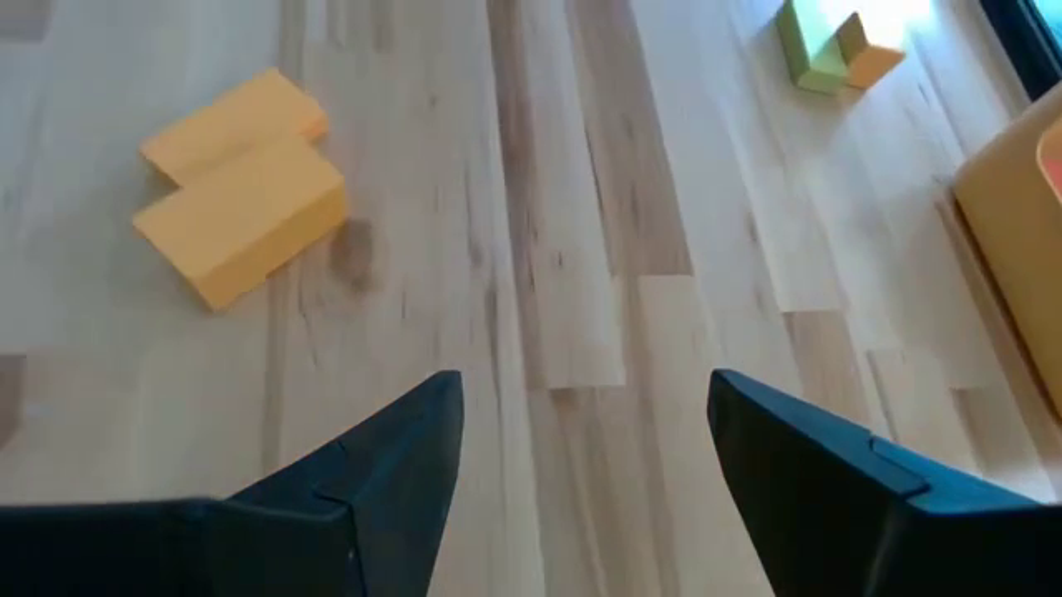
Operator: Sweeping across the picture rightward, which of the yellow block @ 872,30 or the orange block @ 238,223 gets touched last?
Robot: the yellow block
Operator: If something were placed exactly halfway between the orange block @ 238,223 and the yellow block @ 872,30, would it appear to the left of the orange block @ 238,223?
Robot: no
